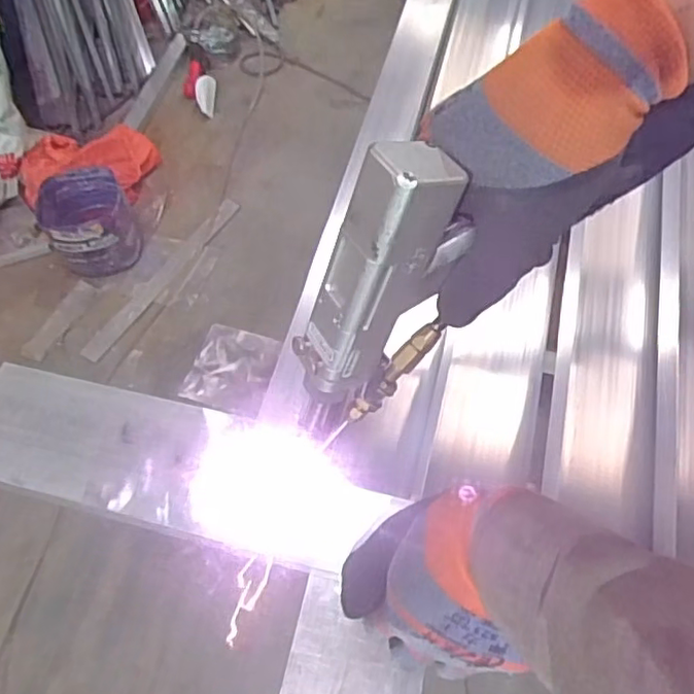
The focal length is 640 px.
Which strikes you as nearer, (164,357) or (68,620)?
(68,620)

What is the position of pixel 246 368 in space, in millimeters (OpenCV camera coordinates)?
(-112, 24, 713)

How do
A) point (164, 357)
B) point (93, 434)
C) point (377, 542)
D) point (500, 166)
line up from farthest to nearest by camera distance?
point (164, 357) → point (93, 434) → point (377, 542) → point (500, 166)

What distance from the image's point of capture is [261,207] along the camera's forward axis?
167.9 centimetres

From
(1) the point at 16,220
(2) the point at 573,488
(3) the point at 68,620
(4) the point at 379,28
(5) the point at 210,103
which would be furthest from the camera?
(4) the point at 379,28

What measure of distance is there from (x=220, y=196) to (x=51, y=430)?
127.9cm

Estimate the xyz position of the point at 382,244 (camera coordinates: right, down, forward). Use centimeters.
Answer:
(1.6, -4.5, 28.1)

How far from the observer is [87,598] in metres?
1.175

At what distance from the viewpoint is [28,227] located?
158.5 cm

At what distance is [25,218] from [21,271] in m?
0.137

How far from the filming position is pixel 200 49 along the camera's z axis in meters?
1.914

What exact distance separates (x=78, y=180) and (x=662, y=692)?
1566 mm

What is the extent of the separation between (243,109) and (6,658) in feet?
4.714

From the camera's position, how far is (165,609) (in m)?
1.147

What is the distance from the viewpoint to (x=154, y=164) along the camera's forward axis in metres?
1.682

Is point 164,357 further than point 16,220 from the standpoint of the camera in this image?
No

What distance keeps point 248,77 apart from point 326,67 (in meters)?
0.236

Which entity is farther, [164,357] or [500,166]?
[164,357]

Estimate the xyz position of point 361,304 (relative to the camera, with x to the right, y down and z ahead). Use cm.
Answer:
(0.7, -2.1, 30.7)

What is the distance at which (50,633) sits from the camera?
1.158m

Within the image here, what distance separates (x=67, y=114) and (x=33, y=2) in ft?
0.913

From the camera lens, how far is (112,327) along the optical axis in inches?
58.69

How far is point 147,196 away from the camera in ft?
5.401
